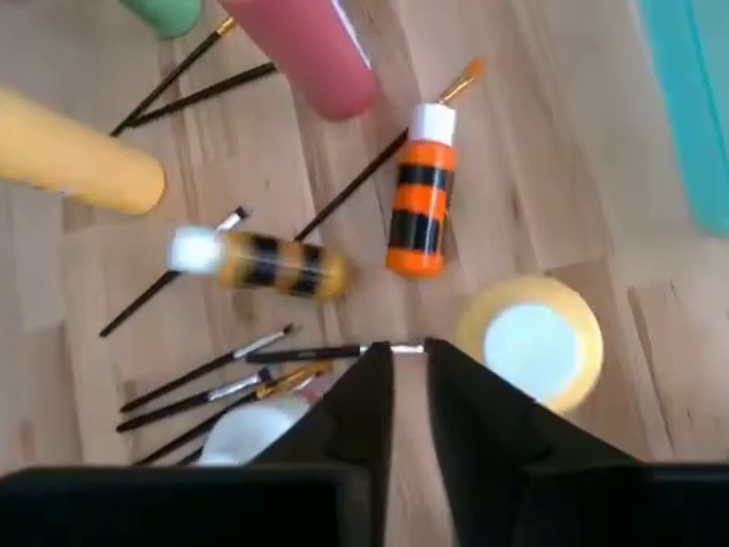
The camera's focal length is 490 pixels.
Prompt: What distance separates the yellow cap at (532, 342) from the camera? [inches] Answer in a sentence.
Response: From the viewpoint of this photo, the yellow cap at (532, 342) is 5.5 inches away.

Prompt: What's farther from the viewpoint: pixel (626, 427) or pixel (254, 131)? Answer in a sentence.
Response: Of pixel (626, 427) and pixel (254, 131), the more distant from the viewpoint is pixel (254, 131).

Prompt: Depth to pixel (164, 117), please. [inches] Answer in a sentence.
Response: Seen from the camera, pixel (164, 117) lies at a depth of 15.1 inches.

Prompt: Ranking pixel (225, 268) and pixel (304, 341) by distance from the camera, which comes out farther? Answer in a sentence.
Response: Of pixel (225, 268) and pixel (304, 341), the one with the larger depth is pixel (304, 341).

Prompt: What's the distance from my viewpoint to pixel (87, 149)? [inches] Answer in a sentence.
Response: Pixel (87, 149) appears at a camera distance of 12.0 inches.

